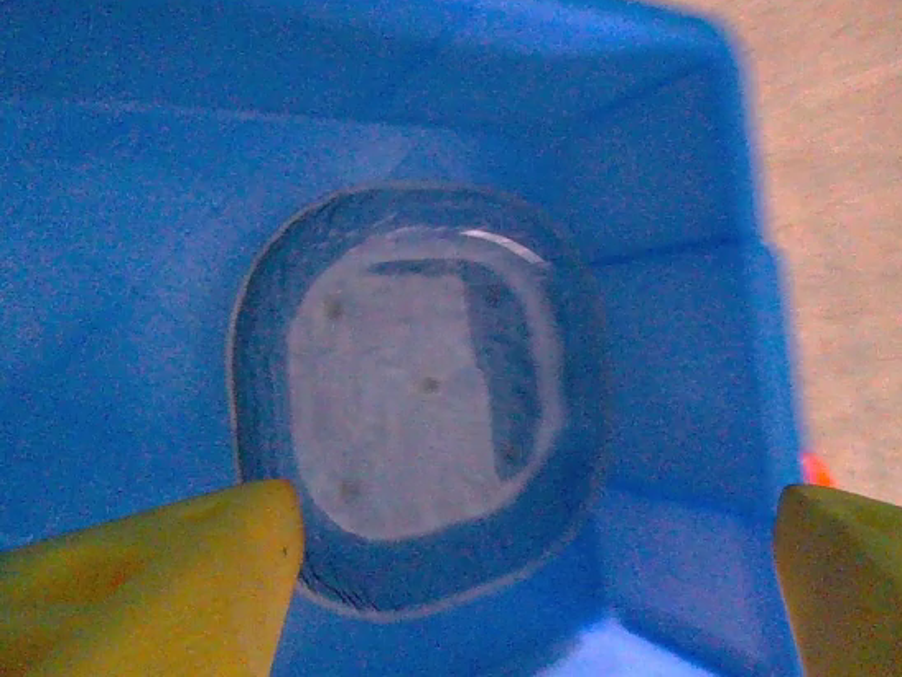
> How would the gripper need to translate, in its own coordinates, for its tips to touch the plastic bin at (150, 102)? (Unit: millimeters) Number only. Positive means right and up and forward.
-117, 34, 125
